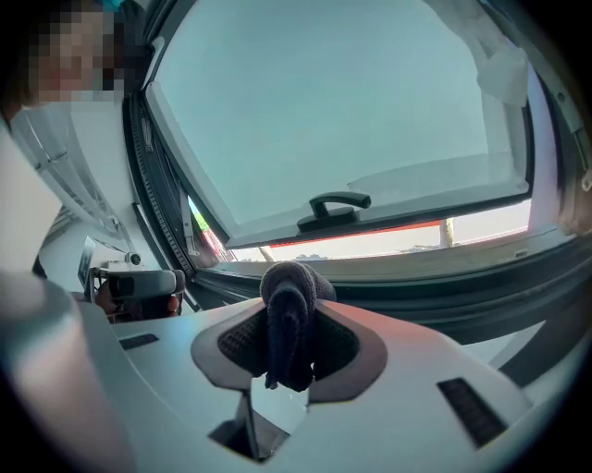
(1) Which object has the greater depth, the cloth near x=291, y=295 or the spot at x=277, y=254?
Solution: The spot at x=277, y=254
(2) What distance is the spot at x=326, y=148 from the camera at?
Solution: About 218 millimetres
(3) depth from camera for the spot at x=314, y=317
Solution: About 81 millimetres
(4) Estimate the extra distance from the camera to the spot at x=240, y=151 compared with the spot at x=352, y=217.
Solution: About 58 millimetres
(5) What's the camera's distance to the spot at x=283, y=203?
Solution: About 325 millimetres
